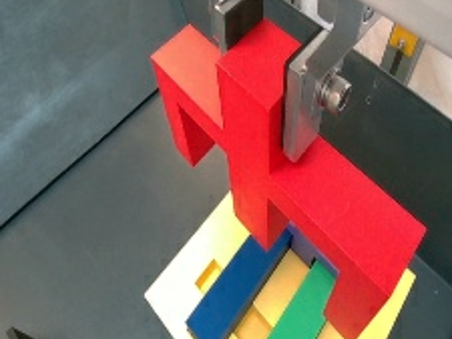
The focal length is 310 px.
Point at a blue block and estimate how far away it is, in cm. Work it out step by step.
Position in the image: (240, 283)
Edge pixels: (219, 275), (254, 298)
Size in pixels = √((254 - 219)² + (298 - 275)²) = 42 px
Actual size ≈ 4.3 cm
Distance from the camera = focal length · actual size / size in pixels = 310 · 4.3 / 42 = 31.7 cm
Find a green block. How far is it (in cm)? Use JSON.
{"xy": [292, 333], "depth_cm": 32.1}
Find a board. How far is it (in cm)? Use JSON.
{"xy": [185, 279], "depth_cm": 37.3}
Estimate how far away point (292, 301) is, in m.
0.335
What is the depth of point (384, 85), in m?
0.347
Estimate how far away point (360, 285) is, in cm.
13.3
